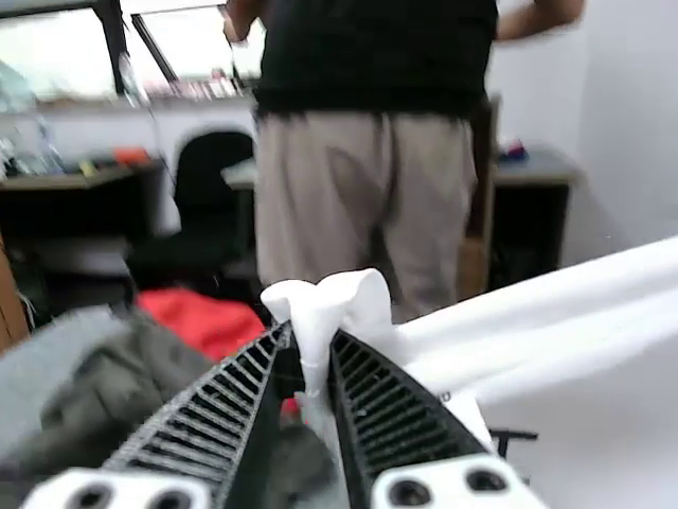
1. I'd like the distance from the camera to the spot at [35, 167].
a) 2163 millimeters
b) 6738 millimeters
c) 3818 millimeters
a
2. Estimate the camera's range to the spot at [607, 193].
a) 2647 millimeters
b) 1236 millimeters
b
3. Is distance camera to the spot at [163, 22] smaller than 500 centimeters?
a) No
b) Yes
b
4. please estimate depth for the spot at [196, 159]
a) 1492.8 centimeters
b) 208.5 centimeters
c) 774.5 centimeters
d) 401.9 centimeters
b
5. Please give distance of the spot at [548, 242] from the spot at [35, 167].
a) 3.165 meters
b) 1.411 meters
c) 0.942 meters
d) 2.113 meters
d
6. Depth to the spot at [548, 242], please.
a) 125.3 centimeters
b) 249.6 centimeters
a
